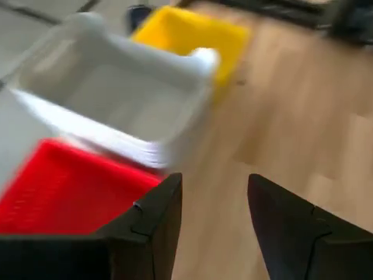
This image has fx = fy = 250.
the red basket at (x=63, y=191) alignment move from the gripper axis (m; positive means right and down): -0.188, +0.119
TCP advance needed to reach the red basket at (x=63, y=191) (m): 0.193
